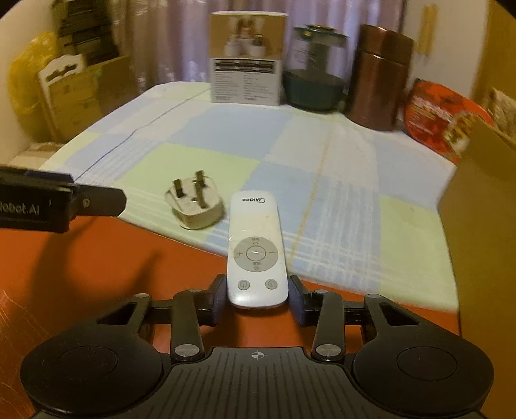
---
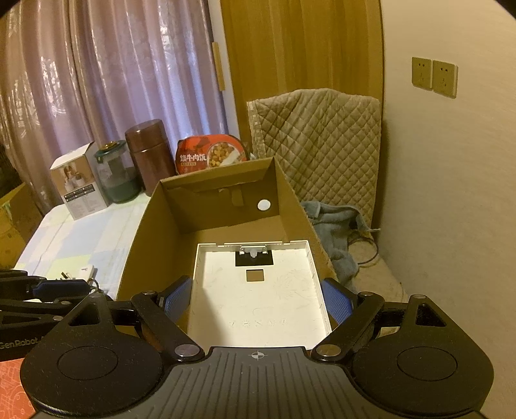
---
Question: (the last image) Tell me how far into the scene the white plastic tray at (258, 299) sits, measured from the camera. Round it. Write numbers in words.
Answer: fourteen centimetres

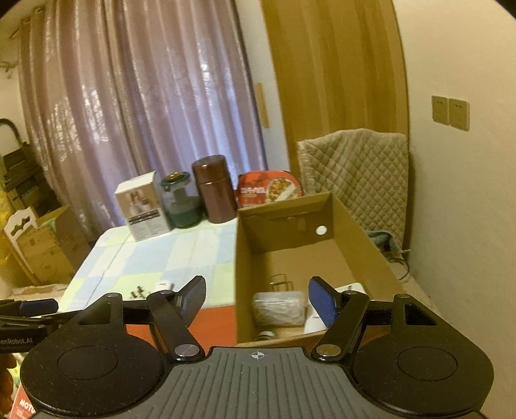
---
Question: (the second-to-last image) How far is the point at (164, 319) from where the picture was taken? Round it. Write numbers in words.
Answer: seven centimetres

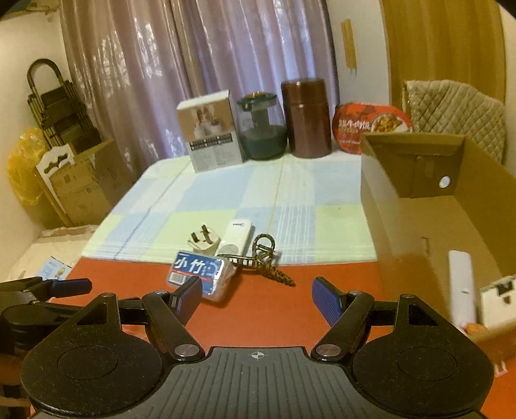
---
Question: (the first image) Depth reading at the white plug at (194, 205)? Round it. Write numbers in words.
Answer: twenty centimetres

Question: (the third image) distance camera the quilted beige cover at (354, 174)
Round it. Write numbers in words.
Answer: seventy-six centimetres

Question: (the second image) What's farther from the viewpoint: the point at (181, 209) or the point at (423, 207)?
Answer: the point at (423, 207)

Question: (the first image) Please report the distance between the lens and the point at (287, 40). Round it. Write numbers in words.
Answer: thirty-three centimetres

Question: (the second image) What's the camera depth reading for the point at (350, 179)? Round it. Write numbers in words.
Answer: seventy-four centimetres

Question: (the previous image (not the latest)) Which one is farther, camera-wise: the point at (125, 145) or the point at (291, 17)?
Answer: the point at (125, 145)

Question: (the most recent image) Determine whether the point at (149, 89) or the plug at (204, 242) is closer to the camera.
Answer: the plug at (204, 242)

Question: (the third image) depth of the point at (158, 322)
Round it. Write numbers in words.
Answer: seven centimetres

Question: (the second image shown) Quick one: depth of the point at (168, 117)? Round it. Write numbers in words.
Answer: one hundred thirty-one centimetres

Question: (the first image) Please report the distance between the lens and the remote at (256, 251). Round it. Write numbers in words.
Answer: fifteen centimetres

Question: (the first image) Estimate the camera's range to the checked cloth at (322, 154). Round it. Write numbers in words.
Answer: thirty centimetres

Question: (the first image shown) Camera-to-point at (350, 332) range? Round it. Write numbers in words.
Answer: thirteen centimetres

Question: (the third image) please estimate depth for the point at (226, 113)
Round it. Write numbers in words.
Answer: one hundred forty-two centimetres

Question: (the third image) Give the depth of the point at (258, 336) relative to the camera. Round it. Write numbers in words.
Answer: thirty-seven centimetres

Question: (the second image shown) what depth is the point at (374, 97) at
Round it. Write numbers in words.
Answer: sixty-six centimetres

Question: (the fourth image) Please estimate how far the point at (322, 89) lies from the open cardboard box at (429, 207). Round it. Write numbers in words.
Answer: thirty-five centimetres

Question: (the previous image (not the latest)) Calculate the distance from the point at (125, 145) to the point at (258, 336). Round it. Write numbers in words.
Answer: one hundred fifty-eight centimetres

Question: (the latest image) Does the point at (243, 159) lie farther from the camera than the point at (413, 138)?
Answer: yes

